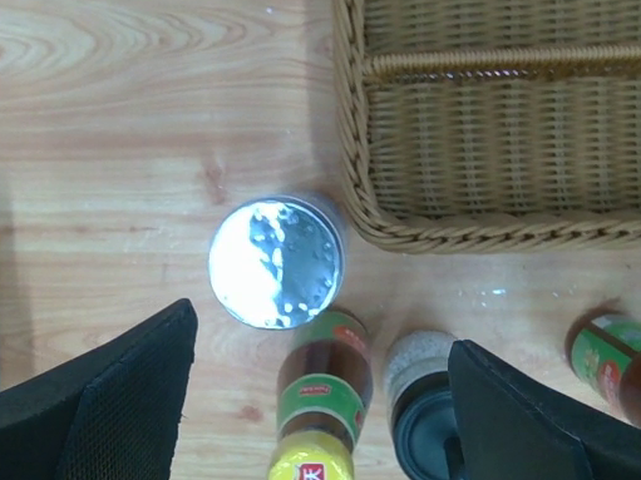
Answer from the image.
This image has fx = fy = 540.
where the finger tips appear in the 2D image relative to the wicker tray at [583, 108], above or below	below
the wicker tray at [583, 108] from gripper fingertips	0.286 m
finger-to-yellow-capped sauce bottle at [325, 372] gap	0.107 m
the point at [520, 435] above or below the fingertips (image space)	below
